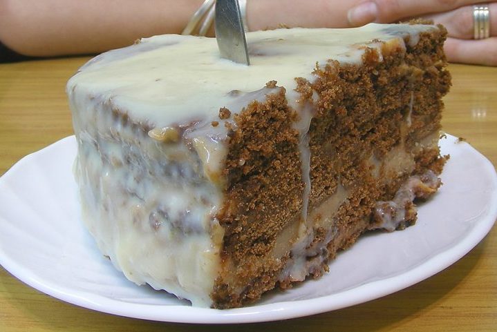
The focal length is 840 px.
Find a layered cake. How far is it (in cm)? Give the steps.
Position in the image: (255, 154)
Opposite edges: (81, 195), (440, 107)
Size in pixels = √((440 - 81)² + (195 - 107)²) = 370 px
Actual size ≈ 11.1 cm
Distance from the camera = focal length · actual size / size in pixels = 840 · 11.1 / 370 = 25.2 cm
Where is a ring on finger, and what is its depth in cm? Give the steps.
Position in the image: (481, 21)
Opposite edges: (480, 38), (481, 3)
Size in pixels = √((481 - 480)² + (38 - 3)²) = 35 px
Actual size ≈ 2.1 cm
Distance from the camera = focal length · actual size / size in pixels = 840 · 2.1 / 35 = 50.4 cm
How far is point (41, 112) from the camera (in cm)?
44.8
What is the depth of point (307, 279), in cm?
25.2
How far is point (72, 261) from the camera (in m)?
0.264
